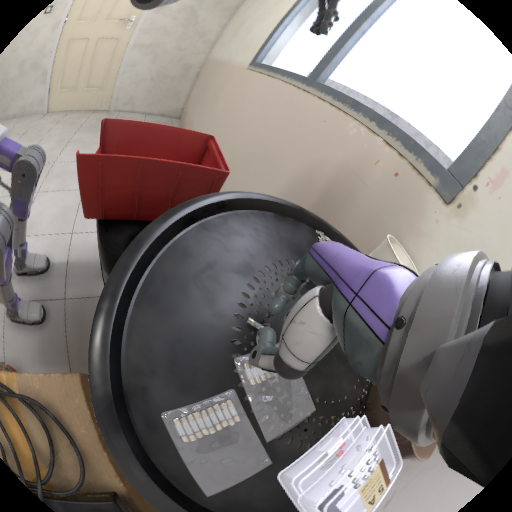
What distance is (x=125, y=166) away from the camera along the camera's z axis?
20.3 cm

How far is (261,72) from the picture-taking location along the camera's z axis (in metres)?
0.63

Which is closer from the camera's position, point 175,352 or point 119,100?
point 175,352

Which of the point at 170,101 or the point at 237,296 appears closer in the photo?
the point at 237,296

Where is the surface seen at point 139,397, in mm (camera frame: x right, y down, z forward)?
(-80, 97, 93)

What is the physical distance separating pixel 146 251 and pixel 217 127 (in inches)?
44.59

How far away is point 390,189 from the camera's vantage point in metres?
0.34

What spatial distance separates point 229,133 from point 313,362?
1046 mm

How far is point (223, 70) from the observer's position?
3.069ft

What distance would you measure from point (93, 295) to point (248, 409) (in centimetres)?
70.2

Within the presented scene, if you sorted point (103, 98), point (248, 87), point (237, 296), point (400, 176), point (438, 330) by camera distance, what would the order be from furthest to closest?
1. point (103, 98)
2. point (248, 87)
3. point (400, 176)
4. point (237, 296)
5. point (438, 330)

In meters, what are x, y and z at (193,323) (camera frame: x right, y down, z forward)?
(-0.051, 0.055, 0.149)

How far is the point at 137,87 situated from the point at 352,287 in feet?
7.87

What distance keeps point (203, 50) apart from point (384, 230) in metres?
2.28

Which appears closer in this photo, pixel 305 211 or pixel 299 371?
pixel 299 371

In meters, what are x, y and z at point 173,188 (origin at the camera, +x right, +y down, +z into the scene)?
(-0.125, -0.103, 0.269)

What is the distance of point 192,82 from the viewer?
1.42m

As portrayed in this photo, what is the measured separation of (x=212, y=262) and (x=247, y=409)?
0.14m

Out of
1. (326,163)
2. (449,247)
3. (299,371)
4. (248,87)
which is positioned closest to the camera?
(299,371)

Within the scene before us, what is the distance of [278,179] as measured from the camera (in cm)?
61.7

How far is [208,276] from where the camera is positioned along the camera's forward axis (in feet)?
0.60

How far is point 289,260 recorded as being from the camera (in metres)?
0.26

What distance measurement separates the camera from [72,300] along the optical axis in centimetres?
46.5
